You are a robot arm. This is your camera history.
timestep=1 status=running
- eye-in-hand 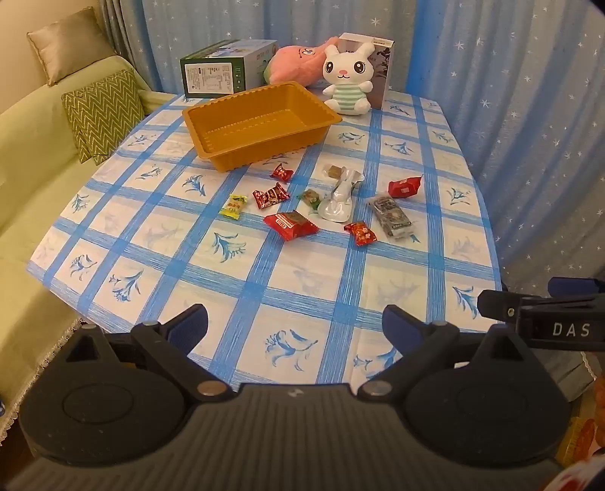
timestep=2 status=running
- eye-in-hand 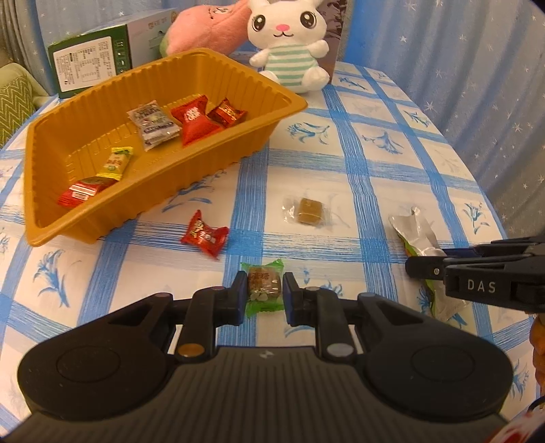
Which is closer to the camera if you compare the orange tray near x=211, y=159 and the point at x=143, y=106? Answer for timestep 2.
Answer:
the orange tray near x=211, y=159
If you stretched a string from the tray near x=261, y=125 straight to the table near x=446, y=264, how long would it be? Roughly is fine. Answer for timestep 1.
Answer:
around 47 cm
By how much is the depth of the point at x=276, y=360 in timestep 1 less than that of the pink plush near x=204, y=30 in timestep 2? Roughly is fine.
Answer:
6 cm
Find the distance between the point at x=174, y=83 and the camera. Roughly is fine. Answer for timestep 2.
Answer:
around 31 cm
